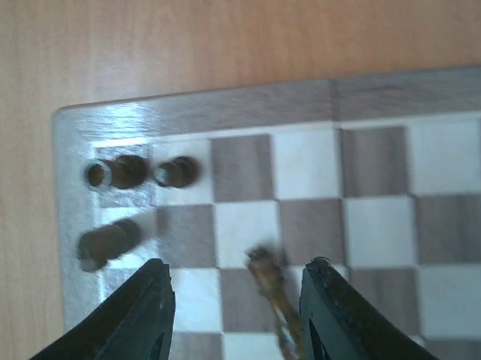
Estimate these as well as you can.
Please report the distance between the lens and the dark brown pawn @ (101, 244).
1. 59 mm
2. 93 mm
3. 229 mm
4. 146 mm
4. 146 mm
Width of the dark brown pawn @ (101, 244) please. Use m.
0.014 m
